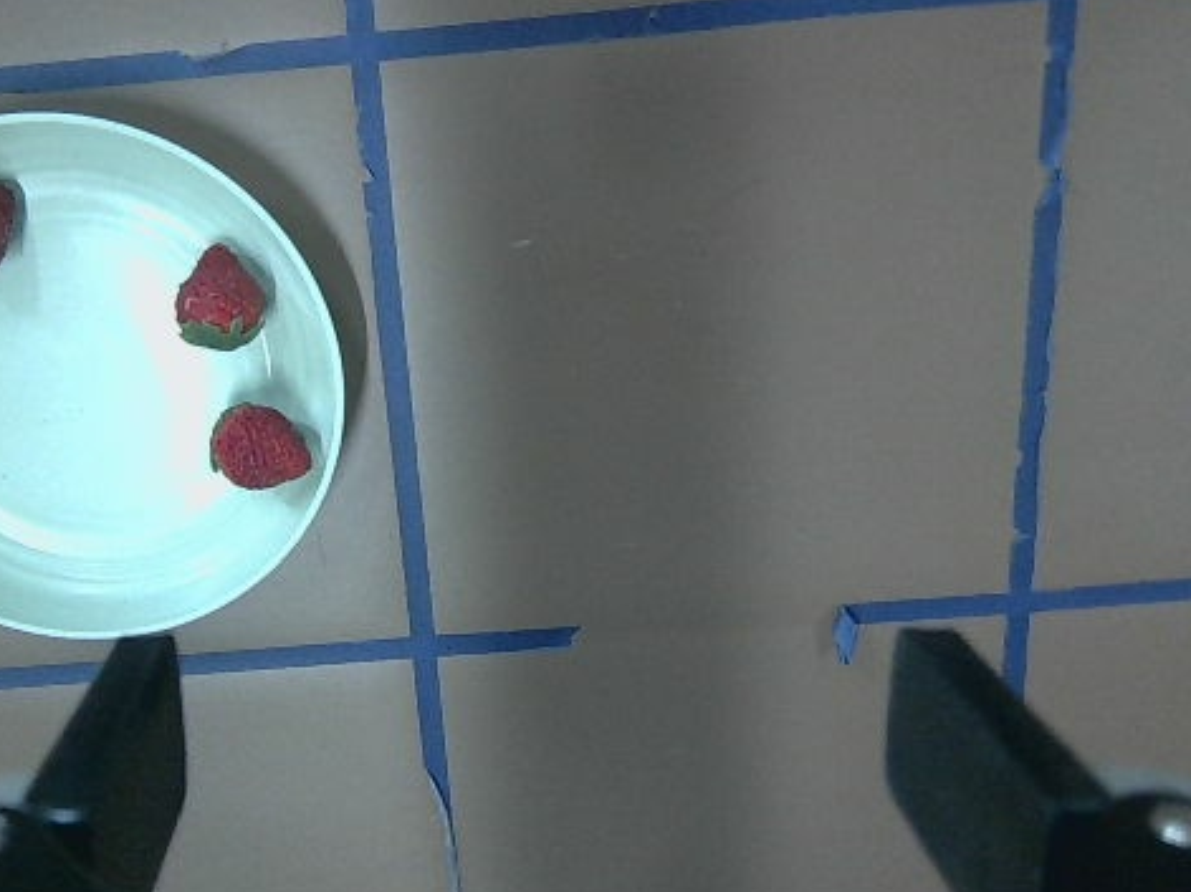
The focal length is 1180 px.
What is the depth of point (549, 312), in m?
0.434
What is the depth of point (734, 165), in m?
0.417
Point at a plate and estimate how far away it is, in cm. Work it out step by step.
Location: (8, 430)
Edges: (67, 114), (67, 635)
Size in pixels = 635 − 114 = 521 px
True size ≈ 19.5 cm
Distance = focal length × true size / size in pixels = 1180 × 19.5 / 521 = 44.2 cm
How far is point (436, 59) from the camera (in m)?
0.408
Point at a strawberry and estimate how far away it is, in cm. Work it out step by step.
Location: (256, 446)
Edges: (211, 447), (307, 447)
Size in pixels = 307 − 211 = 96 px
True size ≈ 3.4 cm
Distance = focal length × true size / size in pixels = 1180 × 3.4 / 96 = 41.8 cm
